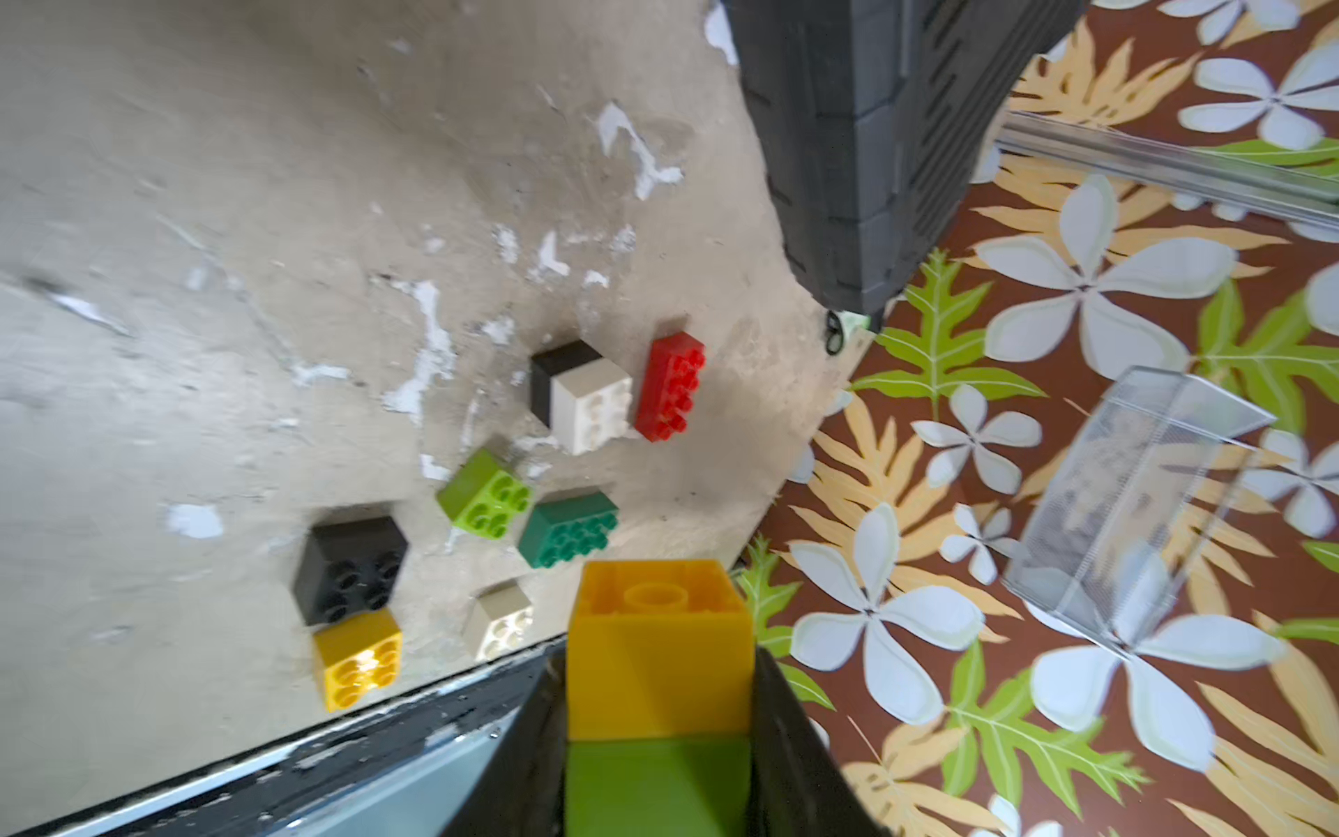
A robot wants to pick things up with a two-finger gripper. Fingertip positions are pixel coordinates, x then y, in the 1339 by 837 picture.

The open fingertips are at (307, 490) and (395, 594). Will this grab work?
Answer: Yes

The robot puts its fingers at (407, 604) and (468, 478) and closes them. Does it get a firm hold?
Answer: No

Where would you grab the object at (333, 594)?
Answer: [[265, 577], [413, 546]]

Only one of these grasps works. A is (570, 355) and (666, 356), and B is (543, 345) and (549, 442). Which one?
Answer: B

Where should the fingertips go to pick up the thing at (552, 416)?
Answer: [[496, 442], [630, 342]]

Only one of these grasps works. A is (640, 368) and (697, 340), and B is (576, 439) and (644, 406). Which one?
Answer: A

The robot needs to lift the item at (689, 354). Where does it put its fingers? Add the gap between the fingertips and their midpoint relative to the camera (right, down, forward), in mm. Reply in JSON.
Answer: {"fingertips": [[638, 444], [696, 322]], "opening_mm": 87, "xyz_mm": [1, -16, 315]}

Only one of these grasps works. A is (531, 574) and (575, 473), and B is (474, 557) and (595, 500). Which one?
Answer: A

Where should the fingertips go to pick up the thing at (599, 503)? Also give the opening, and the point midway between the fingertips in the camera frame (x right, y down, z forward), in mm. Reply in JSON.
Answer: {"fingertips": [[540, 571], [578, 472]], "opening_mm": 76, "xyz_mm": [-68, 68, 303]}

